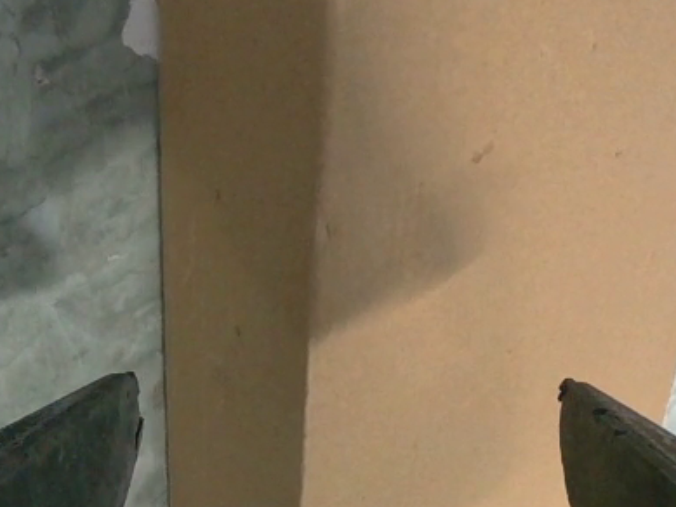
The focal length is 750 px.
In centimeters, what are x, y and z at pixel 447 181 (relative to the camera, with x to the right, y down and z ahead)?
(2.3, -1.5, 15.5)

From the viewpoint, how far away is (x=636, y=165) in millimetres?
207

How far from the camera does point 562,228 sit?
191 mm

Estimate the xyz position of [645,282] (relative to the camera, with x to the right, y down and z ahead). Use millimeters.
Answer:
(98, 9, 235)

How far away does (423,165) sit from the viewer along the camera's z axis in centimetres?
14.9

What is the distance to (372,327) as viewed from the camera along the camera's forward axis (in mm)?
154

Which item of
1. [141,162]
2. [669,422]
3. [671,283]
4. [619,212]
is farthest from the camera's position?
[669,422]

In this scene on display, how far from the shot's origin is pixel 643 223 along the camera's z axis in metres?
0.222

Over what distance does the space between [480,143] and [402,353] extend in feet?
0.157

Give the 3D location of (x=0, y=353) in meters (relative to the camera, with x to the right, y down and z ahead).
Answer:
(-0.075, 0.023, 0.170)

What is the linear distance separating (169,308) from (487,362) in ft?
0.265

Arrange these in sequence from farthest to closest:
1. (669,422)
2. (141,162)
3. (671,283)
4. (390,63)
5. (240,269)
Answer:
(669,422) > (671,283) > (141,162) > (240,269) > (390,63)

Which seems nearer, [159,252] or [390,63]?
[390,63]

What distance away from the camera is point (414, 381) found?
16.9 cm

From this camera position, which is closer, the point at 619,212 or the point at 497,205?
the point at 497,205

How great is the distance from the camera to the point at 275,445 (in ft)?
0.523

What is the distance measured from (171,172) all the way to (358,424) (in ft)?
0.237

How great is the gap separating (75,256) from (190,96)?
1.80 inches

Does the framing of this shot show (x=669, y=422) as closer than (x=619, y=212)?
No

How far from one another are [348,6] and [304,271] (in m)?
0.047

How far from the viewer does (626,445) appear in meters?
0.106

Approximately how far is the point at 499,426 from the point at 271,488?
69 mm

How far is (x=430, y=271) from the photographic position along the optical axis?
16.0 centimetres
